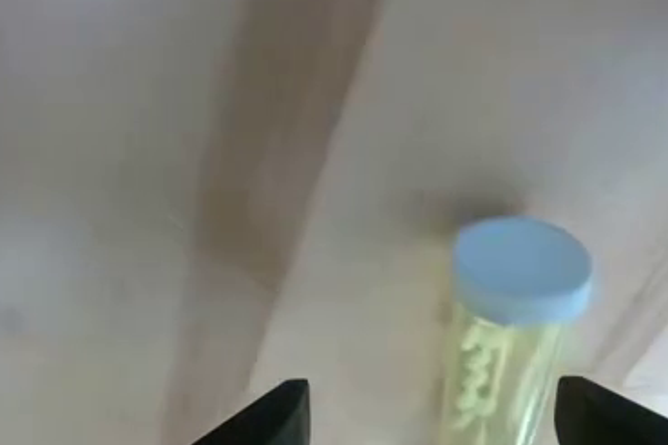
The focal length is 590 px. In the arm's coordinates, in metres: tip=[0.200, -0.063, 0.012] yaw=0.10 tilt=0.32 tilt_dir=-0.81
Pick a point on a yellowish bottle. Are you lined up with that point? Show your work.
Yellowish bottle: pixel (522, 261)
Where the gripper would land: (416, 324)
Error right in the image ≈ 0.016 m
Error up in the image ≈ 0.022 m
Image right, in the arm's axes = (cos(yaw), sin(yaw)) = (cos(0.10), sin(0.10)) = (0.995, 0.100)
Image up, in the arm's axes = (-sin(yaw), cos(yaw)) = (-0.100, 0.995)
Move = error right · image right + error up · image up = 0.016 · (0.995, 0.100) + 0.022 · (-0.100, 0.995) = (0.014, 0.023) m
Goal = tip + move = (0.200, -0.063) + (0.014, 0.023) = (0.214, -0.040) m
Length of the move = √(0.014² + 0.023²) = 0.027 m
Lined up (within 0.02 m)? 0.027 ≥ 0.02, so no
